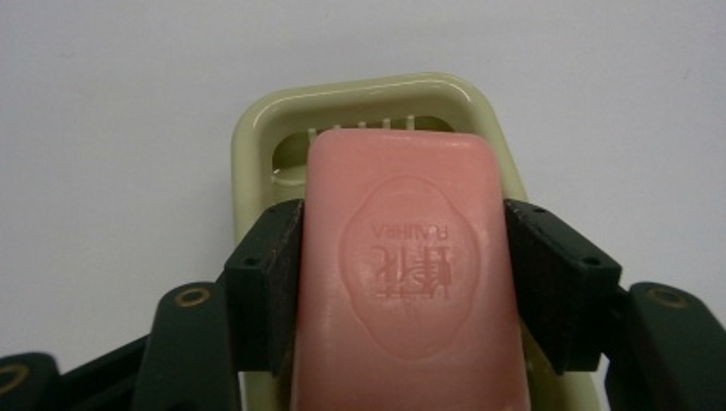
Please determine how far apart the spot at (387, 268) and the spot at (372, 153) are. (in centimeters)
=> 3 centimeters
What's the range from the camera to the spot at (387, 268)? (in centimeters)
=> 8 centimeters
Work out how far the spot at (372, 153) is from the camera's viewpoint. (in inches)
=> 3 inches
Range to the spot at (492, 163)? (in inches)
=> 4 inches
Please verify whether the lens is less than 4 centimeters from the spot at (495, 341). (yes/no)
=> No
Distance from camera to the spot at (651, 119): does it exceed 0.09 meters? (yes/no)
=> Yes
